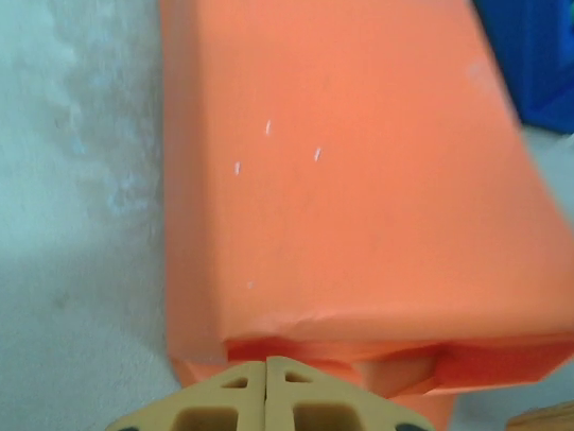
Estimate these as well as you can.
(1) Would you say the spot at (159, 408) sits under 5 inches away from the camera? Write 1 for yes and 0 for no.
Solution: 1
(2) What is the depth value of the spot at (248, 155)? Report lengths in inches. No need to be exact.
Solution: approximately 5 inches
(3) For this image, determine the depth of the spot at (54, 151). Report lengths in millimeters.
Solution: approximately 174 millimeters
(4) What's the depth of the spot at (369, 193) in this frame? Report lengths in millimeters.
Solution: approximately 137 millimeters
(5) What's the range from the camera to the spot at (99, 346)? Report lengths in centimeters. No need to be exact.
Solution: approximately 15 centimeters
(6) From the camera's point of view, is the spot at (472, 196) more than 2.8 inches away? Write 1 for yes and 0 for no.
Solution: 1
